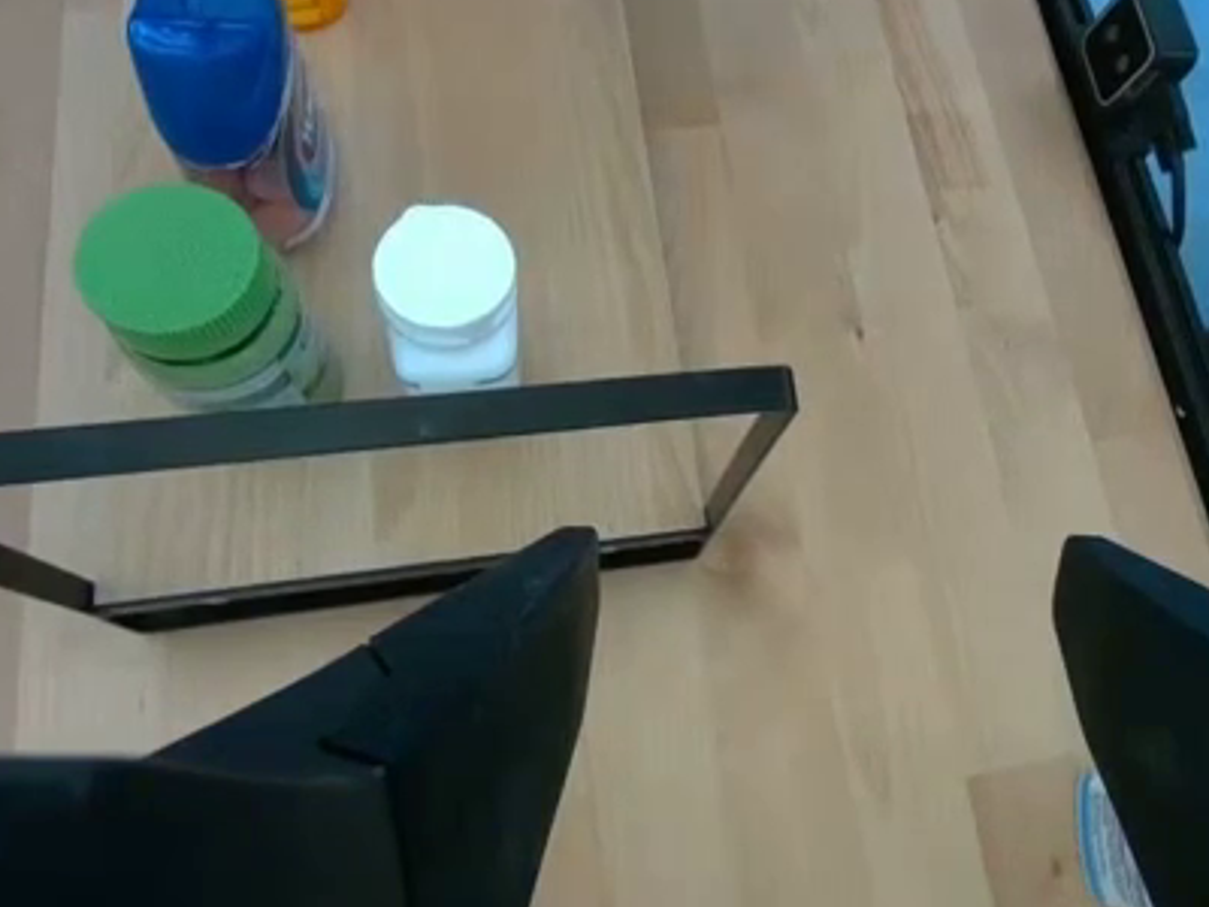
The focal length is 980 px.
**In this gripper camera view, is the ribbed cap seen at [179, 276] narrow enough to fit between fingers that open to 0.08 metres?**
Yes

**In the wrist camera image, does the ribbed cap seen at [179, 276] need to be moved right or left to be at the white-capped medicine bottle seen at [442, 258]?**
Right

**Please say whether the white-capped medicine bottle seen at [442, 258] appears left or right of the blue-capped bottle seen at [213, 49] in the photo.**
Right

